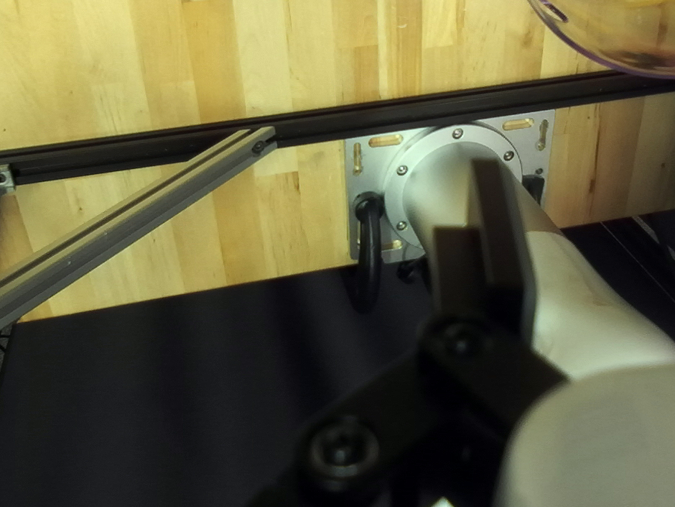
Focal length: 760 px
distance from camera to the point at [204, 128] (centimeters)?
58.9 centimeters
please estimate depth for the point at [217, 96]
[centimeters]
57.9 centimeters
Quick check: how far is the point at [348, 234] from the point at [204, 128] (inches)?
6.3 inches
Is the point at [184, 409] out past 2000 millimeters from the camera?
no
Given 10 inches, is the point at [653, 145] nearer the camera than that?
no
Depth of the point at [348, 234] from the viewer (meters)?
0.673 meters
